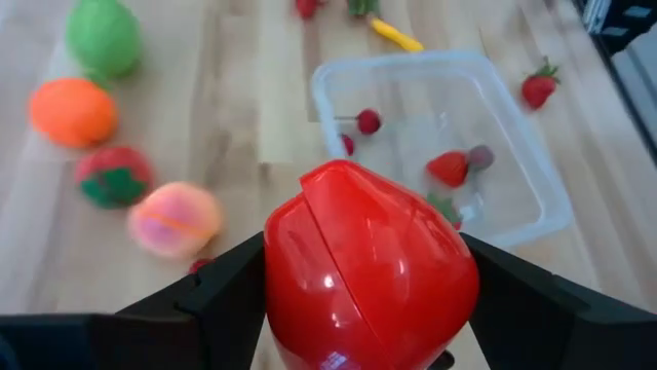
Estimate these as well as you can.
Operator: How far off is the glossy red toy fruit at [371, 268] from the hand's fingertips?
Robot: 0.032 m
